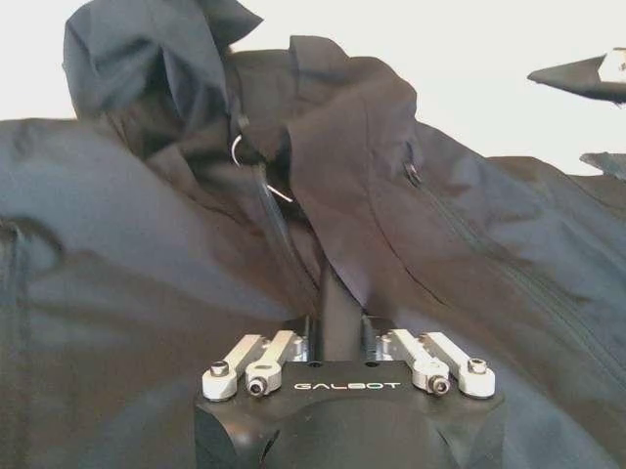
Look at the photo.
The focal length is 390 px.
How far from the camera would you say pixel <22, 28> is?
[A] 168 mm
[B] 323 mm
B

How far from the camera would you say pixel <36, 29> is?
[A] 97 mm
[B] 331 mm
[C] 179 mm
B

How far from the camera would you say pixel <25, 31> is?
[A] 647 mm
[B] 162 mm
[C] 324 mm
C

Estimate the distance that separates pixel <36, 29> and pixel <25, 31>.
10 mm

